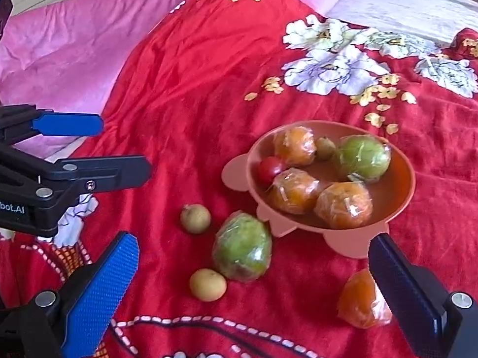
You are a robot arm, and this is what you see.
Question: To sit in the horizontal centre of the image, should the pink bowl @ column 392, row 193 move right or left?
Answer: left

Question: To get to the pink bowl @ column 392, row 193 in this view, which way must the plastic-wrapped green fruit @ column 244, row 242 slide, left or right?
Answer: right

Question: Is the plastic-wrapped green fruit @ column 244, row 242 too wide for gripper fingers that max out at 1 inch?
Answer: yes

